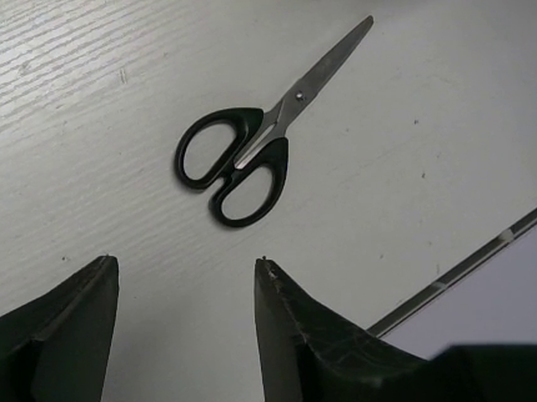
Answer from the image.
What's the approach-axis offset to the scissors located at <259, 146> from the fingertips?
about 4.9 inches
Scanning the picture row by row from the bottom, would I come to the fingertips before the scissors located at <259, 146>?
yes
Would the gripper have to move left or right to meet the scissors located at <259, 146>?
right
